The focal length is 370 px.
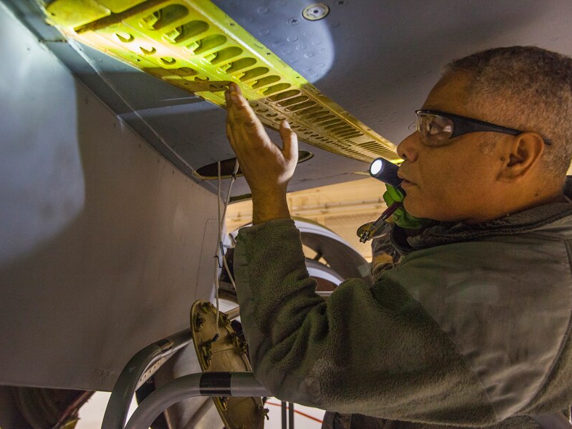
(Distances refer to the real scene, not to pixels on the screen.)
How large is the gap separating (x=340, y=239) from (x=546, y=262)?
2102 millimetres

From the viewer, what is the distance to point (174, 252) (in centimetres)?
130

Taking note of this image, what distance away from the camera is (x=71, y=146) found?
795 mm

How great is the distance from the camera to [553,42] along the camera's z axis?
0.72m

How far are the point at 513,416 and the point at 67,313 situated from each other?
2.90 ft

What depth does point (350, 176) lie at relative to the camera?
70.1 inches

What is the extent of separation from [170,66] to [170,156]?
48 cm

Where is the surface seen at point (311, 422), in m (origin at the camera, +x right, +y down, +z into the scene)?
(0.22, 1.80, 3.23)

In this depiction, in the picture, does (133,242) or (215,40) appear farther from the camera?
(133,242)

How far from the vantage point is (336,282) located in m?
2.51

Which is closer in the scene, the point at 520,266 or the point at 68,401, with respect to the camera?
the point at 520,266

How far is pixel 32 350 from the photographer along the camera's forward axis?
0.71m

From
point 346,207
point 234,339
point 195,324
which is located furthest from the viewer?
point 346,207

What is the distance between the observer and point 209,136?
112 cm

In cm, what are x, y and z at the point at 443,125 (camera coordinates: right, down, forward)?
(29, -17, 69)

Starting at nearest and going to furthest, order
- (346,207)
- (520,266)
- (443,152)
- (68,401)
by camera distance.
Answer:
(520,266)
(443,152)
(68,401)
(346,207)

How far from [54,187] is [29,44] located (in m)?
0.26

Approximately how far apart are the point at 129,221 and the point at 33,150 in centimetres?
35

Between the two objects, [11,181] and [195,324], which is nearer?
[11,181]

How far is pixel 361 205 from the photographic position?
564 cm

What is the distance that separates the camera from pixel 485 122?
0.64 meters

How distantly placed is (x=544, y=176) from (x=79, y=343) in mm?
1006

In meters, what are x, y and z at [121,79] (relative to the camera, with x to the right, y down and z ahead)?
(-0.36, -0.29, 0.82)
